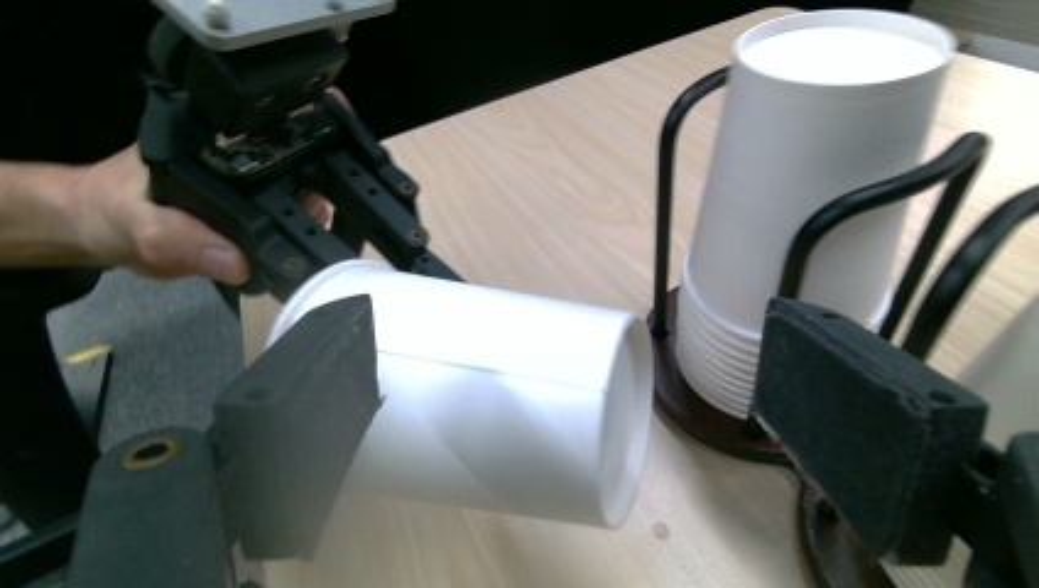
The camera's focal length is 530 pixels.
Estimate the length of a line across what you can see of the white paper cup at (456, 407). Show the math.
True span ~ 5.5 cm
Edge pixels: (442, 500), (475, 287)
Span in the image = sqrt((475 - 442)**2 + (500 - 287)**2) = 216 px
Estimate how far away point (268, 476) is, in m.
0.063
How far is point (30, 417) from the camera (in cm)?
34.4
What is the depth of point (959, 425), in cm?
6.0
